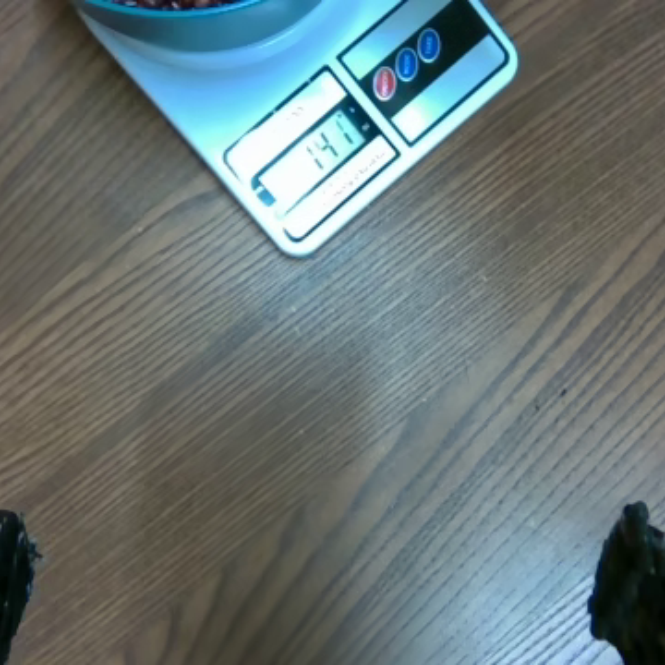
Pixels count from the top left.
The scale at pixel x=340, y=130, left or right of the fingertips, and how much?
Right 0.8cm
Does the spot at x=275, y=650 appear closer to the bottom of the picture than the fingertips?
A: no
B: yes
B
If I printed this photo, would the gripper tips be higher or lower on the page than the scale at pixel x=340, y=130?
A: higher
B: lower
B
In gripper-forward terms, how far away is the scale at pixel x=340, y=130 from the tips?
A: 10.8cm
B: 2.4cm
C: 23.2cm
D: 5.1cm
C
